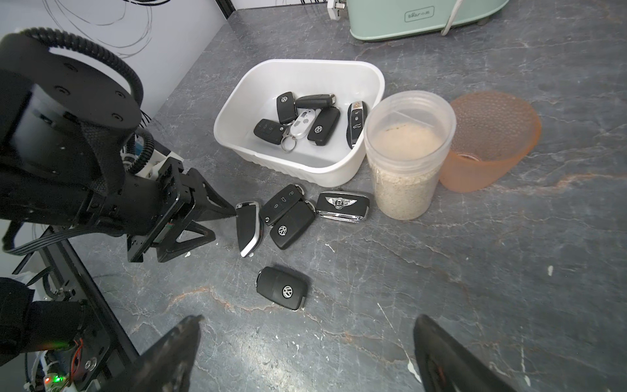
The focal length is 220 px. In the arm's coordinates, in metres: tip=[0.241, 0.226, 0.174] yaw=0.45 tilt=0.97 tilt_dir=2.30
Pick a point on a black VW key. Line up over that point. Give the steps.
Black VW key: at (288, 196)
Going straight down, the gripper lands at: (365, 314)
Offset right in the picture ≈ -0.090 m
Offset up in the picture ≈ 0.137 m
Picture right, in the arm's axes = (cos(yaw), sin(yaw)) = (cos(0.45), sin(0.45)) = (0.900, 0.435)
Picture up, in the arm's axes = (-sin(yaw), cos(yaw)) = (-0.435, 0.900)
Move = offset right × picture right + offset up × picture up = -0.090 × (0.900, 0.435) + 0.137 × (-0.435, 0.900) = (-0.141, 0.084) m
Target = tip + move = (0.241, 0.226) + (-0.141, 0.084) = (0.100, 0.310) m
Distance to move = √((-0.141)² + 0.084²) = 0.164 m
Lined up before moving (within 0.02 m)? 0.164 ≥ 0.02, so no
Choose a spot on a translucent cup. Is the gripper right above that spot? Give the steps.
Translucent cup: at (410, 123)
Going straight down, the gripper lands at: (365, 314)
Offset right in the picture ≈ 0.063 m
Offset up in the picture ≈ 0.126 m
Picture right, in the arm's axes = (cos(yaw), sin(yaw)) = (cos(0.45), sin(0.45)) = (0.900, 0.435)
Picture up, in the arm's axes = (-sin(yaw), cos(yaw)) = (-0.435, 0.900)
Move = offset right × picture right + offset up × picture up = 0.063 × (0.900, 0.435) + 0.126 × (-0.435, 0.900) = (0.002, 0.141) m
Target = tip + move = (0.241, 0.226) + (0.002, 0.141) = (0.243, 0.367) m
Distance to move = √(0.002² + 0.141²) = 0.141 m
Lined up (within 0.02 m)? 0.141 ≥ 0.02, so no
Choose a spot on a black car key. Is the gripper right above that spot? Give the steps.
Black car key: at (279, 286)
Going straight down, the gripper lands at: (365, 314)
Offset right in the picture ≈ -0.095 m
Offset up in the picture ≈ 0.026 m
Picture right, in the arm's axes = (cos(yaw), sin(yaw)) = (cos(0.45), sin(0.45)) = (0.900, 0.435)
Picture up, in the arm's axes = (-sin(yaw), cos(yaw)) = (-0.435, 0.900)
Move = offset right × picture right + offset up × picture up = -0.095 × (0.900, 0.435) + 0.026 × (-0.435, 0.900) = (-0.097, -0.018) m
Target = tip + move = (0.241, 0.226) + (-0.097, -0.018) = (0.144, 0.208) m
Distance to move = √((-0.097)² + (-0.018)²) = 0.099 m
Lined up (within 0.02 m)? 0.099 ≥ 0.02, so no
